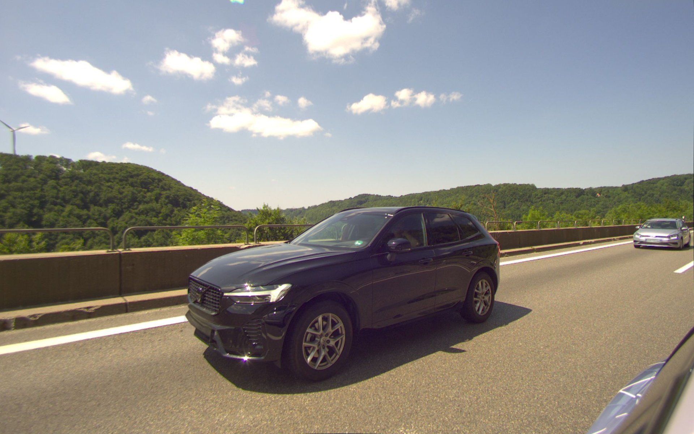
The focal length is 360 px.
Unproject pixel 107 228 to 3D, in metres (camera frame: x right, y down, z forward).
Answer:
(-4.04, 0.26, 6.17)

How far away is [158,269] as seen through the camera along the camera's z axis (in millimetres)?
6459

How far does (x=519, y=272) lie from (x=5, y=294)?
10.5 meters

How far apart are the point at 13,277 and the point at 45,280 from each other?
1.20ft

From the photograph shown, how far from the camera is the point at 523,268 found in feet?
33.7

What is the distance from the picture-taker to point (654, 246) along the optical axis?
1756 centimetres

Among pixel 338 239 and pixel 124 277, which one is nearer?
pixel 338 239

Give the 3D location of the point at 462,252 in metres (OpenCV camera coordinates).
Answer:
(1.62, 0.51, 4.85)

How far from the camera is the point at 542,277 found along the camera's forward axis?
873cm

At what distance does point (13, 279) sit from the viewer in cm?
524

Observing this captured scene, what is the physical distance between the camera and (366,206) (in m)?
5.62

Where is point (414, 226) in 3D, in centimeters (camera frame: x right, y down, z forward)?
(100, 18, 496)

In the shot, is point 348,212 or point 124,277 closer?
point 348,212

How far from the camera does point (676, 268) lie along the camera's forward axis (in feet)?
33.0

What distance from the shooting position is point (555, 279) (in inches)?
335

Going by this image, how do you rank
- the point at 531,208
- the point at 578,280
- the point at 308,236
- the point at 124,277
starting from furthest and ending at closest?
1. the point at 531,208
2. the point at 578,280
3. the point at 124,277
4. the point at 308,236

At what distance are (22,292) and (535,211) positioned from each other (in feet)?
101

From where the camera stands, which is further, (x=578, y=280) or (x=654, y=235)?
(x=654, y=235)

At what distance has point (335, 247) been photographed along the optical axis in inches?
152

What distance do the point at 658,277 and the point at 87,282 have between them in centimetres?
1221

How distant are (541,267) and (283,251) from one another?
904 cm

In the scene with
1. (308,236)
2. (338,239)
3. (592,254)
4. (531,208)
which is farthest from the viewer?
(531,208)

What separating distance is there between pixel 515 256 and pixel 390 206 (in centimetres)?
989
